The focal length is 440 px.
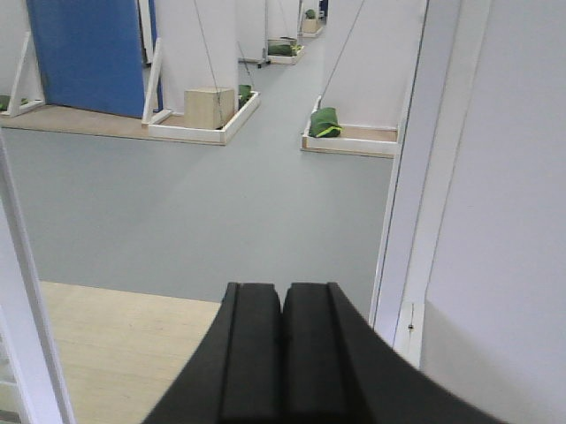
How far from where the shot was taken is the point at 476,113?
1.631 ft

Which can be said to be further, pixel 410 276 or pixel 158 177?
pixel 158 177

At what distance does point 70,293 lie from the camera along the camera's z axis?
149.8 cm

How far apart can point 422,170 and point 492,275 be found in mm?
178

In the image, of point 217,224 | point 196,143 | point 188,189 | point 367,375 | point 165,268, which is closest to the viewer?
point 367,375

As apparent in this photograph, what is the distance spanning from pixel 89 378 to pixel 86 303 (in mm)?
332

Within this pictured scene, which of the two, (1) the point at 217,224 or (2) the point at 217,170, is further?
(2) the point at 217,170

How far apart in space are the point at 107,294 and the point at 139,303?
12.9 centimetres

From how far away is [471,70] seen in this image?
0.478 metres

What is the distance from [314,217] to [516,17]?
1.618 meters

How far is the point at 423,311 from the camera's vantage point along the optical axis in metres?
0.618

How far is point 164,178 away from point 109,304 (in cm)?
104.0

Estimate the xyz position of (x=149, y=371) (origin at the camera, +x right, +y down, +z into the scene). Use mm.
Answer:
(-356, 473, 1193)

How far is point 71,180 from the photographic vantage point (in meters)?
2.356

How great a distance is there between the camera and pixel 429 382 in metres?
0.073

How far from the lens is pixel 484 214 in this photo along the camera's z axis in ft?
1.789

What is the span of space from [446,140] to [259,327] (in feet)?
1.557

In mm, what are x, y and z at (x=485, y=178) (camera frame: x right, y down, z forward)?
(241, -21, 526)

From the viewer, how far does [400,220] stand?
56.1cm

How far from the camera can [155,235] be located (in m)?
1.864

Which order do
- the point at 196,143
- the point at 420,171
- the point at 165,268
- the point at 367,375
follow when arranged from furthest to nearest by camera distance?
the point at 196,143
the point at 165,268
the point at 420,171
the point at 367,375

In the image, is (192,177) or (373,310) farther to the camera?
(192,177)

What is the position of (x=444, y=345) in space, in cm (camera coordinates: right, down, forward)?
(23.4, 21.6, 63.9)
